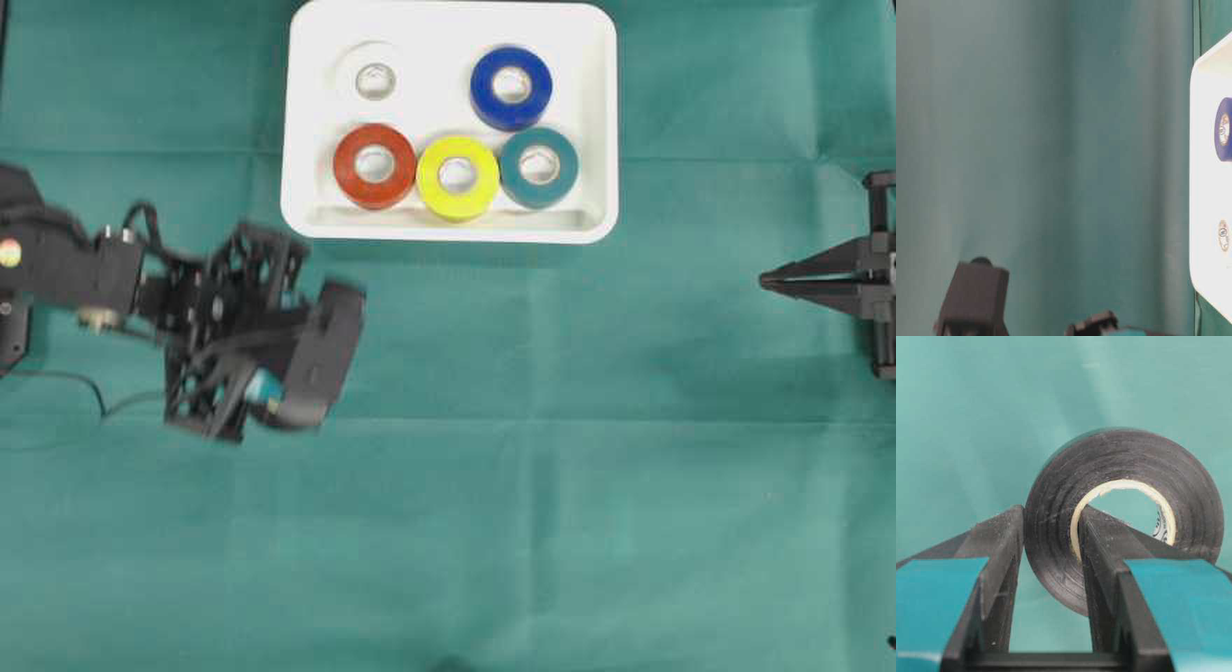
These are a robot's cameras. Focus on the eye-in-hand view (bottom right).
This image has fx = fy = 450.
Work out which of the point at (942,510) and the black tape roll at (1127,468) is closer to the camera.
black tape roll at (1127,468)
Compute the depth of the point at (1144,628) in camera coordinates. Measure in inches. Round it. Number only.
3
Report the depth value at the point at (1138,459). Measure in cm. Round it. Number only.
14
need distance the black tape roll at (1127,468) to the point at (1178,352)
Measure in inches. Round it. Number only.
5
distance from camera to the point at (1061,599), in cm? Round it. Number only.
16
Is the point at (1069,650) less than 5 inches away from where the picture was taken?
No
